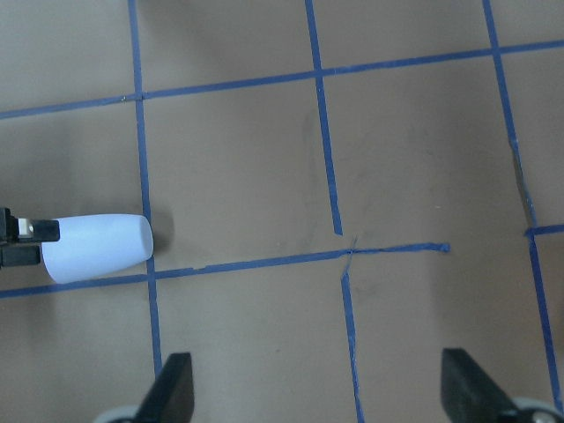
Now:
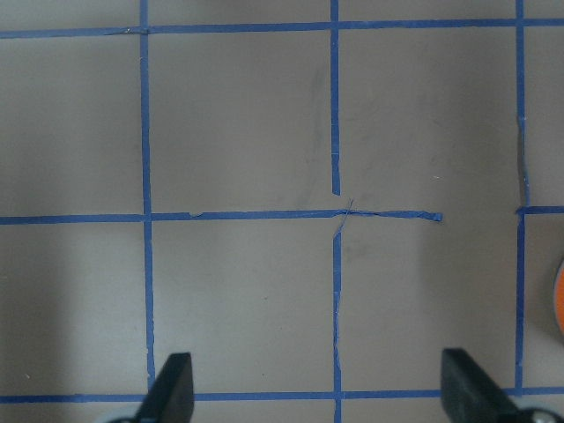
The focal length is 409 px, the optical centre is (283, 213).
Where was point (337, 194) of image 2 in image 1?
[340, 234]
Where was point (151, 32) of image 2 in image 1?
[145, 97]
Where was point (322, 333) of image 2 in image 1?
[341, 382]
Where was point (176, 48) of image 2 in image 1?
[170, 111]
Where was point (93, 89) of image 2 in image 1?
[93, 156]
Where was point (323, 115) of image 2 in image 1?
[317, 158]
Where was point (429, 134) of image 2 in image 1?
[424, 165]
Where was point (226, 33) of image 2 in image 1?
[215, 91]
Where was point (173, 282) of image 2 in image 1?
[180, 341]
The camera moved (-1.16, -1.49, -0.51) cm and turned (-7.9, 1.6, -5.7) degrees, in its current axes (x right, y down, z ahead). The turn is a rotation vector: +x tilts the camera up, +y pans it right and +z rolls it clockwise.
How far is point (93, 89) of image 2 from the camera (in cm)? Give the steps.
In image 1: (93, 156)
Lens distortion: small
Corrected for the turn = (93, 156) rotated by (7.9, -1.6, 5.7) degrees = (82, 76)
Shift in y = 76 - 89 = -13 px
Pixels from centre = 76 - 213 = -137 px
Depth = (focal length · move down - pixels from centre · move ahead) / shift = (409 · (-1.49) - (-137) · (-0.51)) / (-13) = (-609.41 - 69.87) / (-13) = -679.28 / (-13) = 52.3 cm
